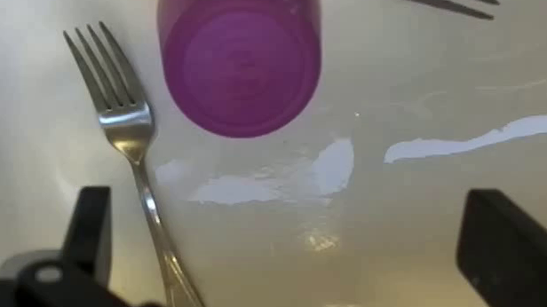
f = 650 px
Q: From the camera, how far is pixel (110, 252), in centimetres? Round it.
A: 15 cm
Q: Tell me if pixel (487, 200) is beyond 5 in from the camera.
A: Yep
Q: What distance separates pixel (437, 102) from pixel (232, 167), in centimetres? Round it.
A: 10 cm
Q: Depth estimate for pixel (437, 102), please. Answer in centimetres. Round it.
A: 33 cm
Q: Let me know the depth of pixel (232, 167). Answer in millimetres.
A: 337 mm
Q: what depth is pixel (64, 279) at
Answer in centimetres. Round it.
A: 11 cm
